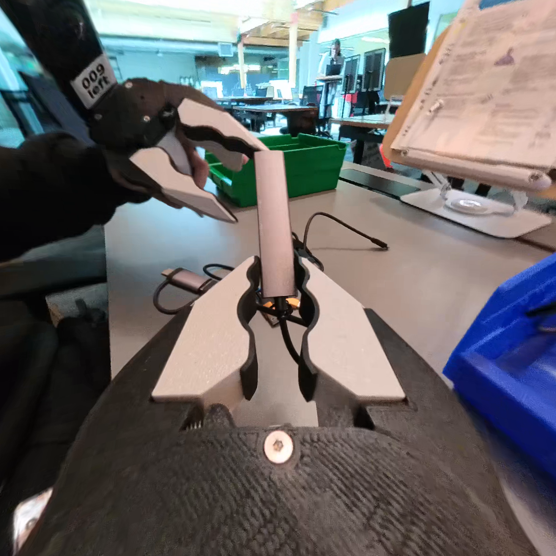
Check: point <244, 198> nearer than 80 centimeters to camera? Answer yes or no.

Yes

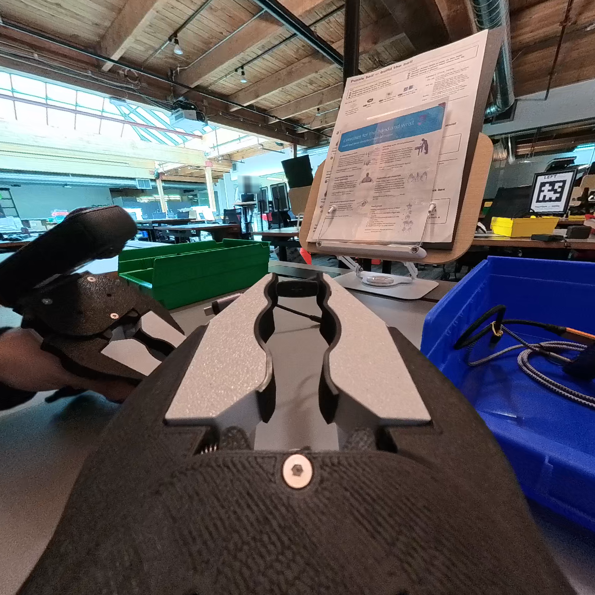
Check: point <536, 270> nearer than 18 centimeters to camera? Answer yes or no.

No

